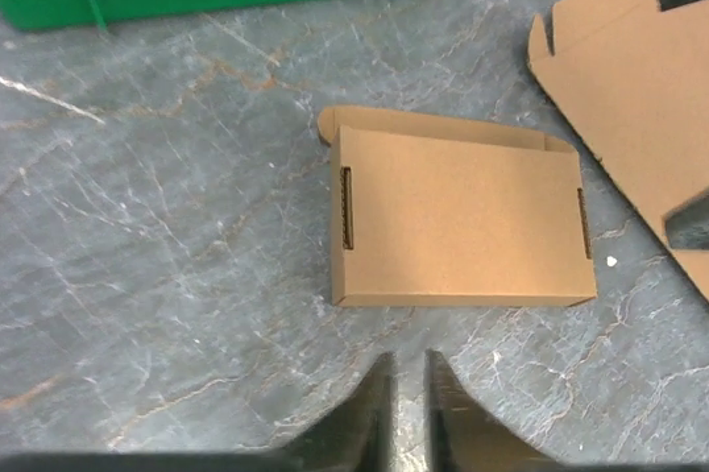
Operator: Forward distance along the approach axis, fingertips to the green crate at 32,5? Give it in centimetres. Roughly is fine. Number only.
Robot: 15
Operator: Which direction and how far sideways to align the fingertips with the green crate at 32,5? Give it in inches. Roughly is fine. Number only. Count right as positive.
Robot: -6
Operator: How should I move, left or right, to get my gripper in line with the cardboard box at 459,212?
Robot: right
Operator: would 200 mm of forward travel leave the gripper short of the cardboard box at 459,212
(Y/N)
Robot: N.
